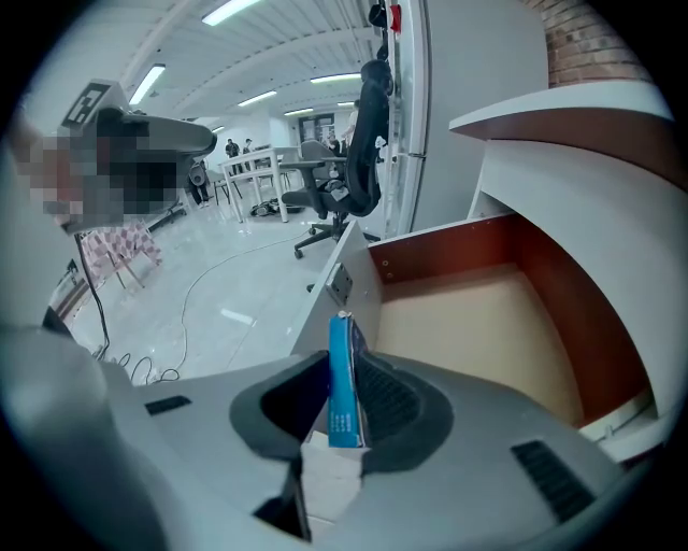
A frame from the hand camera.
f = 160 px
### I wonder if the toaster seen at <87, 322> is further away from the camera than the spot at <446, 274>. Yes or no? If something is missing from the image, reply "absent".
absent

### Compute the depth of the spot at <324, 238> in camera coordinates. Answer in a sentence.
From the look of it, the spot at <324, 238> is 1.170 m from the camera.

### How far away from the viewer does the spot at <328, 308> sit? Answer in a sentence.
The z-distance from the camera to the spot at <328, 308> is 0.159 m.

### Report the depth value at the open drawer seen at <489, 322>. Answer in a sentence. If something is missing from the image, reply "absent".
Looking through the camera, the open drawer seen at <489, 322> is about 0.185 m away.

